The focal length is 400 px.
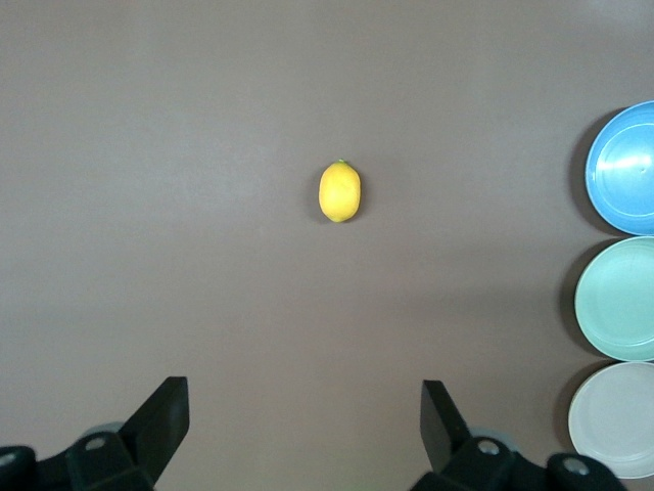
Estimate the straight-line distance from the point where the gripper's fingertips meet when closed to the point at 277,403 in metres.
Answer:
0.54

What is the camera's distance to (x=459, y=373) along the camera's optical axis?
2.126ft

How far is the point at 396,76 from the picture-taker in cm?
60.0

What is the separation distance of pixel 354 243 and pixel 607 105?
0.44m

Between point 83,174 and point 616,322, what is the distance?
0.89 meters

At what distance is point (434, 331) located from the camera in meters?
0.64

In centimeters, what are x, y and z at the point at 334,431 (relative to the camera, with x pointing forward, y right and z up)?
(66.5, 0.7, -30.5)

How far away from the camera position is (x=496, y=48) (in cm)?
59.2

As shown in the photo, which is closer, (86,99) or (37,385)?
(86,99)

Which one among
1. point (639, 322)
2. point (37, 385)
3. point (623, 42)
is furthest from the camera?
point (37, 385)

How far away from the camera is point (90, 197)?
0.63 metres

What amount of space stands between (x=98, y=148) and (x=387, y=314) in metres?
0.53

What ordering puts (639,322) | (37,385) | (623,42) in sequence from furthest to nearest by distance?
(37,385) → (639,322) → (623,42)

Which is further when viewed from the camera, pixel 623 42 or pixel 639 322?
pixel 639 322

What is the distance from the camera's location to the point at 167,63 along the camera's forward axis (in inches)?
23.90

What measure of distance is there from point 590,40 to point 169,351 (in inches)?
32.22

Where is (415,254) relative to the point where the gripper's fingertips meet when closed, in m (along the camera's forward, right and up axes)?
(0.465, 0.145, 0.055)

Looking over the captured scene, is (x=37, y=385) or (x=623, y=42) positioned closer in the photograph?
(x=623, y=42)

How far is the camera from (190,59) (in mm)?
605

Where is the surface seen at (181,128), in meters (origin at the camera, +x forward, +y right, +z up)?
(0.617, -0.233, 0.190)

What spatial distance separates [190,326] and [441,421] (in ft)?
1.96

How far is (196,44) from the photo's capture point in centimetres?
60.3

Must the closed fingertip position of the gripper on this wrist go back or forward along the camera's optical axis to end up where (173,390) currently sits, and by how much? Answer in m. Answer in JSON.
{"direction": "back", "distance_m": 0.027}

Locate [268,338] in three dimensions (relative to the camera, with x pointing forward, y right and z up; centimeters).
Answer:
(65.1, -10.2, -14.5)

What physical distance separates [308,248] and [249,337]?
0.579ft

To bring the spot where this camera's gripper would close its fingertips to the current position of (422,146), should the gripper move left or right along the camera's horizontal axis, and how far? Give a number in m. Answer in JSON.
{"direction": "right", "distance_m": 0.153}

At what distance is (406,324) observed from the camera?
2.105ft
